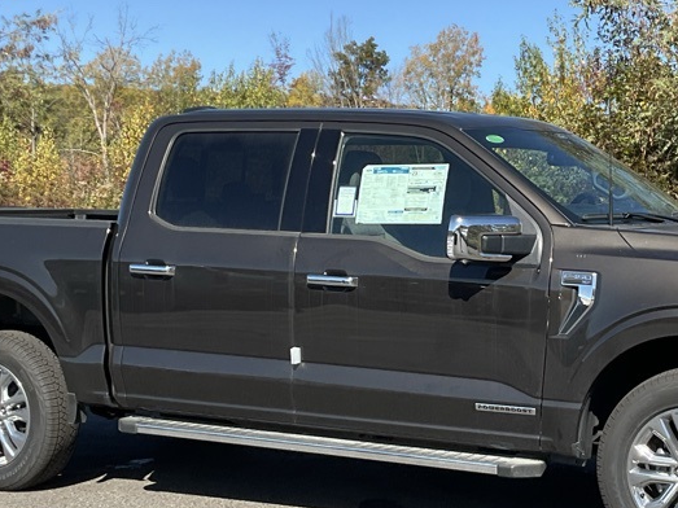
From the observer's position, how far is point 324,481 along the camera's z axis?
263 inches

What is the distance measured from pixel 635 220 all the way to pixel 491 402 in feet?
3.71

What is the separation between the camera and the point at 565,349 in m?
5.12

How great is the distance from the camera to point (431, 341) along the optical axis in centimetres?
541

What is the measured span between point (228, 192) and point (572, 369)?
2049mm

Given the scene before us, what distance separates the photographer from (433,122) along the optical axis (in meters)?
5.72

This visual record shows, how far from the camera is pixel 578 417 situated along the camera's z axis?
16.9 ft

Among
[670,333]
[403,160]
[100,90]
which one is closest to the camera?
[670,333]

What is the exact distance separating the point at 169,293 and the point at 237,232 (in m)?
0.47

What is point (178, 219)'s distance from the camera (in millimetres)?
6222

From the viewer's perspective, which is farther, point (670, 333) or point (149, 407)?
point (149, 407)

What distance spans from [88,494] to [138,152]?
1855mm

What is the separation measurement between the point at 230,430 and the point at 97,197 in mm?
14984

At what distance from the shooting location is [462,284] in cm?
532

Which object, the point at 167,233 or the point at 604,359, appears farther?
the point at 167,233

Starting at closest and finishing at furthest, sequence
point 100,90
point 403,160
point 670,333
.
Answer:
point 670,333, point 403,160, point 100,90

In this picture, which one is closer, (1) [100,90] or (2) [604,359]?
(2) [604,359]

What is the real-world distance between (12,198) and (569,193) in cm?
1730

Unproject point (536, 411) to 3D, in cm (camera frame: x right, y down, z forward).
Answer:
(87, 70, 520)

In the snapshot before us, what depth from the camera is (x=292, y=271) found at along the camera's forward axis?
5.74m

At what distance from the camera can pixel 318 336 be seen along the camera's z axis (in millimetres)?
5691

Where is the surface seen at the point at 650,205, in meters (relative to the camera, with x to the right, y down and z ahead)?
(1.59, -0.25, 5.96)

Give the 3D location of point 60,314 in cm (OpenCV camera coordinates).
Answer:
(-145, 32, 638)
